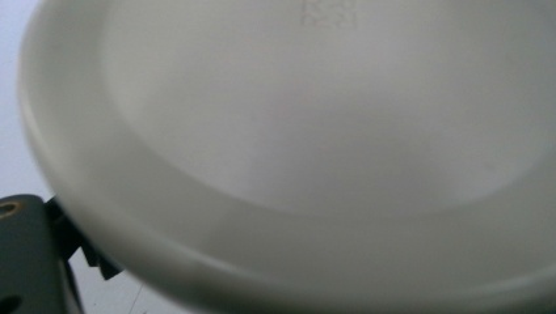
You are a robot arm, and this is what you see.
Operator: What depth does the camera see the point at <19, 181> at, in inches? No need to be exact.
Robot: about 8 in
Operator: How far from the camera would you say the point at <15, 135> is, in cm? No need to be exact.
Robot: about 22 cm
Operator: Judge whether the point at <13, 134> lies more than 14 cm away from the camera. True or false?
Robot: true
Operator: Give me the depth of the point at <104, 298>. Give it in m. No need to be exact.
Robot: about 0.17 m
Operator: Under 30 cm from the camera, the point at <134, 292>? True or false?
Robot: true
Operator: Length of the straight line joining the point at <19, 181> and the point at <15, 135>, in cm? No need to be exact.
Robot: about 4 cm
